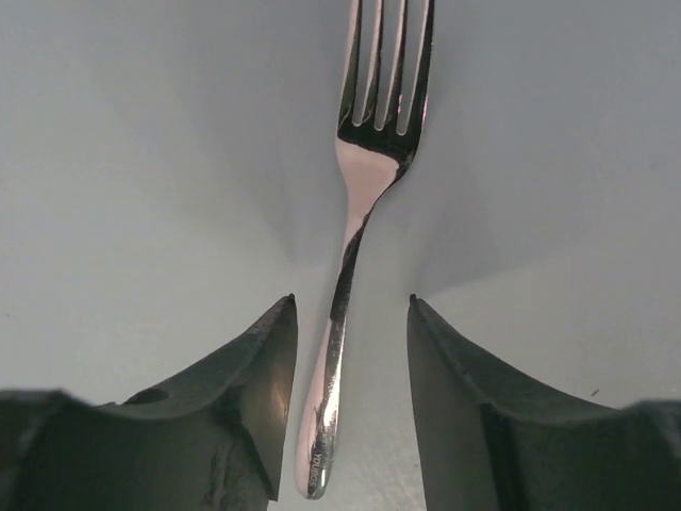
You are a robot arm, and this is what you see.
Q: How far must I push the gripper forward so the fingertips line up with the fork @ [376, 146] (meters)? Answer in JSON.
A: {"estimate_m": 0.036}
